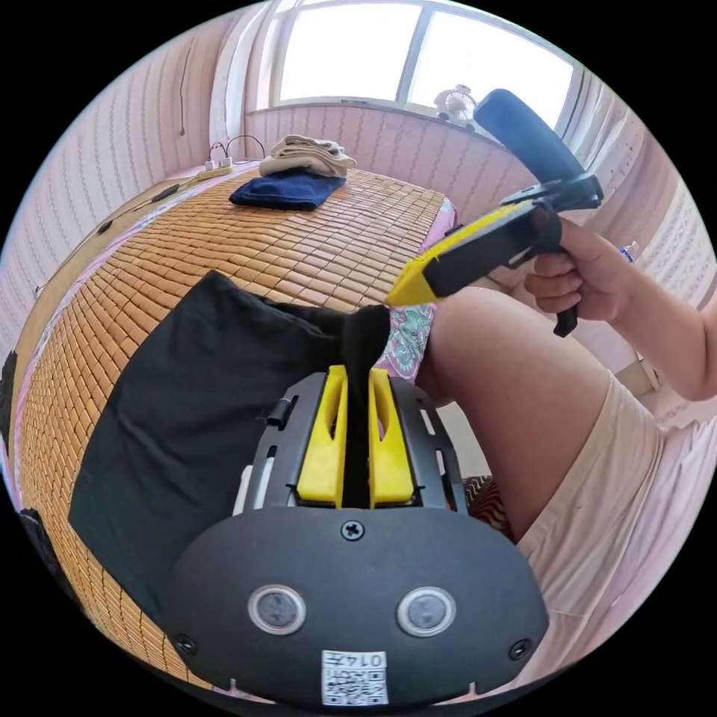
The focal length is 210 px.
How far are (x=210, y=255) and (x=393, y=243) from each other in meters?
0.36

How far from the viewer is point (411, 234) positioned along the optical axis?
42.0 centimetres

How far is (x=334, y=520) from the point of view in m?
0.05

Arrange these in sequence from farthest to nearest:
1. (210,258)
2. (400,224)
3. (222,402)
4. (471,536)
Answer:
(400,224)
(210,258)
(222,402)
(471,536)

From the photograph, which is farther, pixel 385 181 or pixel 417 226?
pixel 385 181

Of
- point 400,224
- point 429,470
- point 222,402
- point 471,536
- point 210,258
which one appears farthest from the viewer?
point 400,224

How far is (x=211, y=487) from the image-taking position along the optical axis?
15.2cm

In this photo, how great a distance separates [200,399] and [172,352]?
0.08m

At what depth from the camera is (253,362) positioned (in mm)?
214

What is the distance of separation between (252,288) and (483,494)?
50.8 centimetres

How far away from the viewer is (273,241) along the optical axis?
33.8cm

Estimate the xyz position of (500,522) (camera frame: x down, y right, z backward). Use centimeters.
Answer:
(22.6, 19.9, -21.0)

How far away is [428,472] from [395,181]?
100.5 cm

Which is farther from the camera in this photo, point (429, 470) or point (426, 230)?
point (426, 230)

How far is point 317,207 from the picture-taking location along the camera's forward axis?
0.42m

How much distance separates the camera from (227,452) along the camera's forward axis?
170 mm

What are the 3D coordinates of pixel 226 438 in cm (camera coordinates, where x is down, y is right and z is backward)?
(7.3, -13.4, -17.5)

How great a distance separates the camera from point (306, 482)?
0.06 meters

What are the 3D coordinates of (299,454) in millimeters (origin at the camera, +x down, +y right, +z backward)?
(32, -23, -70)

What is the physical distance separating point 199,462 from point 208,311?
0.18 meters

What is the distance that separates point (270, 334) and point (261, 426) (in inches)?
4.18

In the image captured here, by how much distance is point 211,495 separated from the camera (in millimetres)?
148

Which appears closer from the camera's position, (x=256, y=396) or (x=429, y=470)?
(x=429, y=470)
